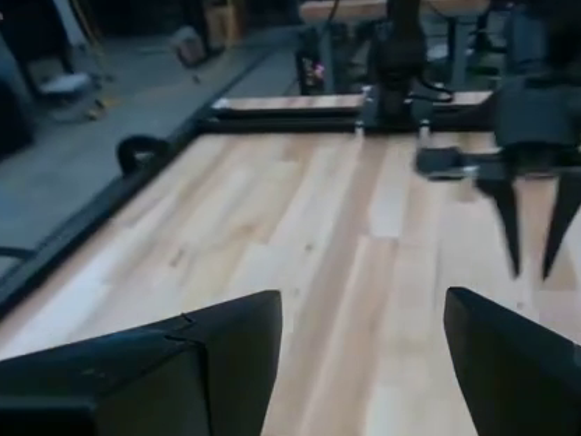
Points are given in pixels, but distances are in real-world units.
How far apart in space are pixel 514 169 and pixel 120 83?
4.210 m

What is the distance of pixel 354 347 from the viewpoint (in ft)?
1.322

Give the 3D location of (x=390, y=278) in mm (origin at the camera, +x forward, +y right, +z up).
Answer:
(470, 106, -64)

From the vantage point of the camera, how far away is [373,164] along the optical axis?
26.94 inches

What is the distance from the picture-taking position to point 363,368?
0.382 m

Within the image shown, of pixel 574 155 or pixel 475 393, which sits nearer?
pixel 475 393

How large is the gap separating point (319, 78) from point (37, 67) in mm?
2406

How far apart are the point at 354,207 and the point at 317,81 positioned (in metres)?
2.139

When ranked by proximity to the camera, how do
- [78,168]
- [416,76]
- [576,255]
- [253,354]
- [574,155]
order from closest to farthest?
[253,354] → [574,155] → [576,255] → [416,76] → [78,168]

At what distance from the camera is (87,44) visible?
4.161 metres

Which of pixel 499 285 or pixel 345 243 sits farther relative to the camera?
pixel 345 243

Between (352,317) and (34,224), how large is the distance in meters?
2.153

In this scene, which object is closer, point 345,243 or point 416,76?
point 345,243

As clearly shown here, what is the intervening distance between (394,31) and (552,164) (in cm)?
42.0

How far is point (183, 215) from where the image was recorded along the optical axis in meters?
0.637

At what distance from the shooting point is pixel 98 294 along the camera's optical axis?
51.8cm

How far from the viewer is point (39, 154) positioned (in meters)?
2.929

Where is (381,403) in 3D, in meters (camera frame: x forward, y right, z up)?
(0.352, 0.073, -0.147)

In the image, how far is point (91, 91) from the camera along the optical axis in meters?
3.824

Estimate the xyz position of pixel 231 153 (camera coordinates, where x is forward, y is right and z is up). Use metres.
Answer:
(0.786, -0.100, 0.111)

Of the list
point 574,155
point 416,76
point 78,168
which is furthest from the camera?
point 78,168

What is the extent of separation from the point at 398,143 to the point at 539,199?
0.248 metres

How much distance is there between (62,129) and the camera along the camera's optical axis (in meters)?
3.286
